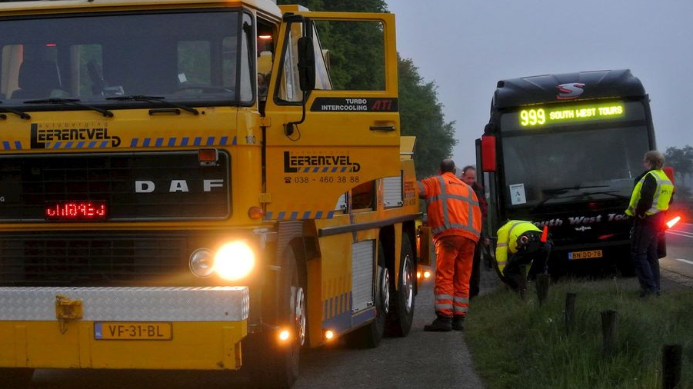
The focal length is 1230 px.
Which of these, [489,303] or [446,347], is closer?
[446,347]

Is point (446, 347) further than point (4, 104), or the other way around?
point (446, 347)

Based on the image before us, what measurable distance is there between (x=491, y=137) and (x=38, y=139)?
11348 millimetres

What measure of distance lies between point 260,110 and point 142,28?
0.99m

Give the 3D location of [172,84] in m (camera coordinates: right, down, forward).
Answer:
(-1.16, -0.74, 8.21)

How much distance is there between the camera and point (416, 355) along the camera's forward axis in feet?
36.0

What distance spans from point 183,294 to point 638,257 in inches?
331

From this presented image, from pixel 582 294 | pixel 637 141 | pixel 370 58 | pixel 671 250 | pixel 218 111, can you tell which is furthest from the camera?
pixel 671 250

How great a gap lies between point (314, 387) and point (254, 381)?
575 millimetres

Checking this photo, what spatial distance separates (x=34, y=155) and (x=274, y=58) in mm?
1795

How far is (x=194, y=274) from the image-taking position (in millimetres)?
7984

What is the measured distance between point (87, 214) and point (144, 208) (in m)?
0.40

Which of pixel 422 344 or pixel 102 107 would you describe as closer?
pixel 102 107

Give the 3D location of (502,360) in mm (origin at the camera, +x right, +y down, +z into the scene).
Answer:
(1246, 1330, 9881)

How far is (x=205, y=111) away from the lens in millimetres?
8047

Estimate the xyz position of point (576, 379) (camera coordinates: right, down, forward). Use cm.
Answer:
(150, 120, 807)

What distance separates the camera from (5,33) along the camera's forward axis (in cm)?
853

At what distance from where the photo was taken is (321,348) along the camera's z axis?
38.8 feet

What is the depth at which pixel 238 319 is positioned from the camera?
772 centimetres

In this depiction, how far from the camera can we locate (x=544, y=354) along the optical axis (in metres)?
9.27

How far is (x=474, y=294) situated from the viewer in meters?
16.5

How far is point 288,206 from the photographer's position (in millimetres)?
8550

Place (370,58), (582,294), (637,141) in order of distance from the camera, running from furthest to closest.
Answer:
(637,141) > (582,294) > (370,58)
